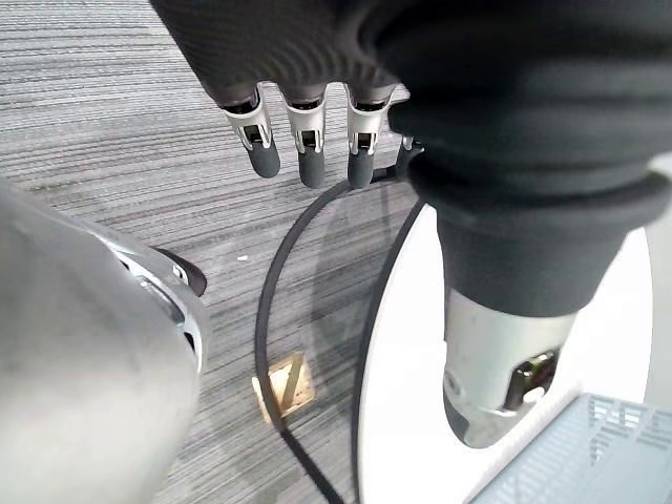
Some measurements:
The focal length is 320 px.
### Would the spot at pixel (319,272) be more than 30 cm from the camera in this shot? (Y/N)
Y

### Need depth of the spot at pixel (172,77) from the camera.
52.8 cm

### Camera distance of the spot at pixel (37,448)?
8.5 cm

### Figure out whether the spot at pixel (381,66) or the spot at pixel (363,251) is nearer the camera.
the spot at pixel (381,66)

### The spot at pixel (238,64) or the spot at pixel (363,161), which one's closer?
the spot at pixel (238,64)

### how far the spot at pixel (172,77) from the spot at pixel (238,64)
56.9 cm

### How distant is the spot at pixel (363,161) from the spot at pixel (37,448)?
17.1 cm

